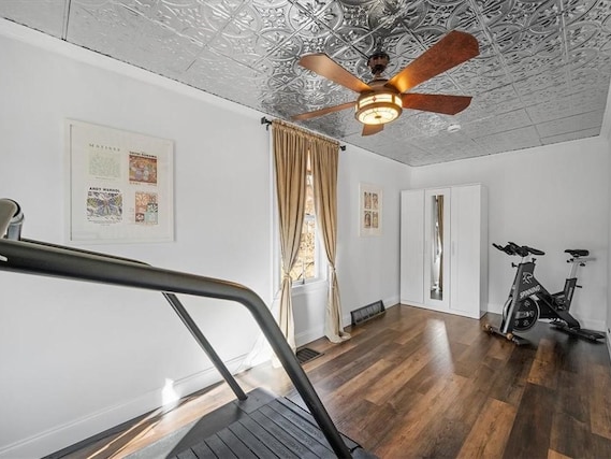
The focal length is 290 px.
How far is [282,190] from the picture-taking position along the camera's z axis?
122 inches

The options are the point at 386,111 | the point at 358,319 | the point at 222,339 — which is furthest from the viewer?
the point at 358,319

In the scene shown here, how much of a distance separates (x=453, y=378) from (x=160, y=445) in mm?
2392

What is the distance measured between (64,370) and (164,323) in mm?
635

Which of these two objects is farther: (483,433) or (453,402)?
(453,402)

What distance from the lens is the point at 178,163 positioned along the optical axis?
8.19 ft

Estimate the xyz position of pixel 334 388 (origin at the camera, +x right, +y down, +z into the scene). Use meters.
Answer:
(0.26, 1.38, 2.54)

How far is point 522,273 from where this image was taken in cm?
352

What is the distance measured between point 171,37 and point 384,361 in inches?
129

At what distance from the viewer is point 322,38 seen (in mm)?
1881

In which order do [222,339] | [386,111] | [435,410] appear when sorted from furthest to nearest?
[222,339] > [435,410] > [386,111]

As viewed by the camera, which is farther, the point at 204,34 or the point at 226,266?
the point at 226,266

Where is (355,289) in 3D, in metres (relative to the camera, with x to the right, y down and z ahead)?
(0.75, 0.88, 4.26)

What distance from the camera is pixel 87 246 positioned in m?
2.06

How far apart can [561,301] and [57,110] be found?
5.40 m

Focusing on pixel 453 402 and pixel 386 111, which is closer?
pixel 386 111

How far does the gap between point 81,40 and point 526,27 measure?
2.82 metres

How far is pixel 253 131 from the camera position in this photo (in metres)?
3.00

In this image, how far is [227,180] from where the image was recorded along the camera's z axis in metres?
2.80

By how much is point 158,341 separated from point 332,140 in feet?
9.46

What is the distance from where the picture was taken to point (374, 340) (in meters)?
3.55

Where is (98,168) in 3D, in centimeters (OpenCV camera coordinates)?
(-144, -43, 209)

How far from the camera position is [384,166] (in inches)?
190
